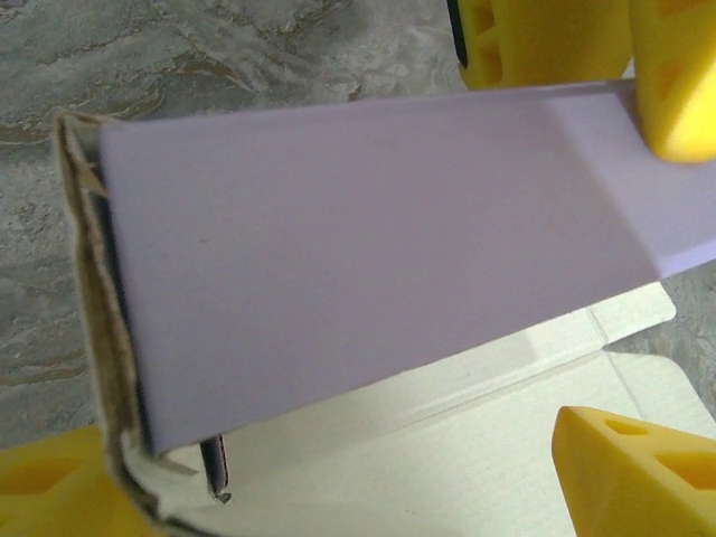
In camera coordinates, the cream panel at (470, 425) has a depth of 18.9 centimeters.
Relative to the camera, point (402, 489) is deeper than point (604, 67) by 6.2 centimeters.
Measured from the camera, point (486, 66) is 11.5 centimeters away.
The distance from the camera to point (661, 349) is 23.4 centimeters.
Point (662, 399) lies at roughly 21.9 centimeters from the camera.
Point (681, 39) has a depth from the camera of 6.7 centimeters.
